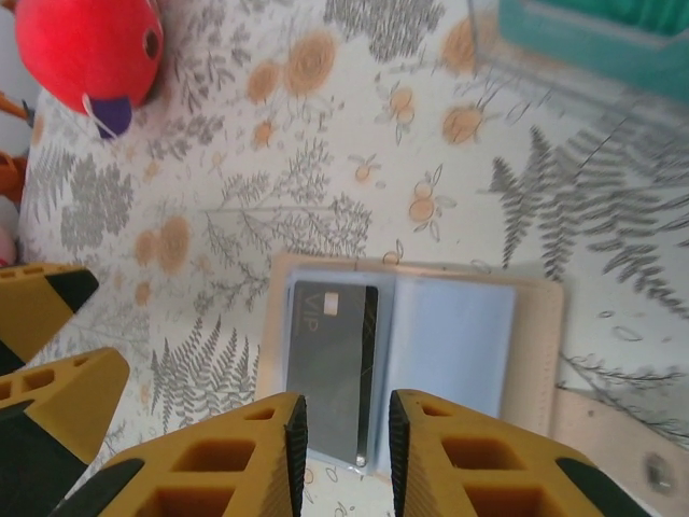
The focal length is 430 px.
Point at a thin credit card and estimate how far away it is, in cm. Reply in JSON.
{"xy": [334, 315], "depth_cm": 21.7}
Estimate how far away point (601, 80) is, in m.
0.16
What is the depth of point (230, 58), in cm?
31.3
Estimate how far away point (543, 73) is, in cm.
18.0
